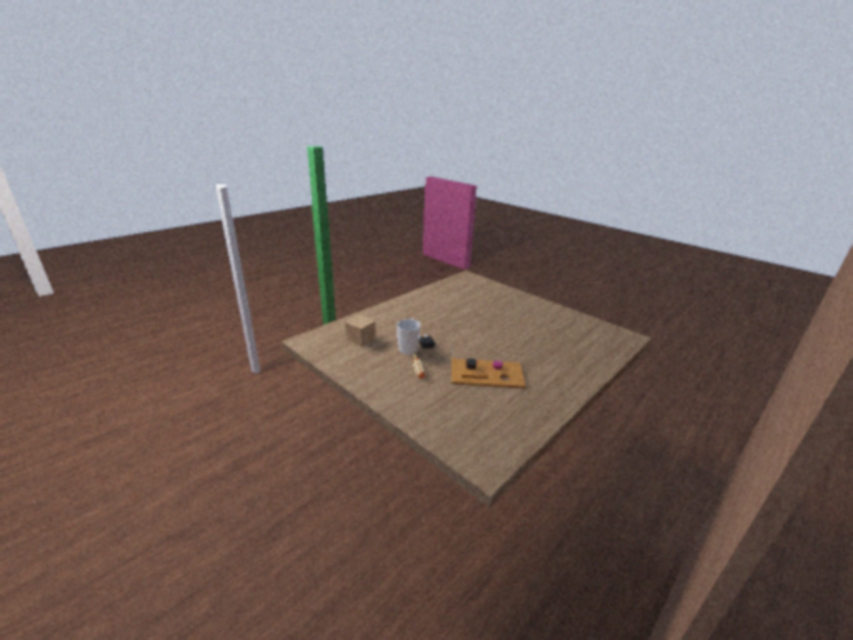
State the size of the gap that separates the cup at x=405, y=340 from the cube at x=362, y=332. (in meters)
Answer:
0.08
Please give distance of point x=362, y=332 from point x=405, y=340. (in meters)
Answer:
0.12
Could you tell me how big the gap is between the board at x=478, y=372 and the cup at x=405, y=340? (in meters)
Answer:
0.09
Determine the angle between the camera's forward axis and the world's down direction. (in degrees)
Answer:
62
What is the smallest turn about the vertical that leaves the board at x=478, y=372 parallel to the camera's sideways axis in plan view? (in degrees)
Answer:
3
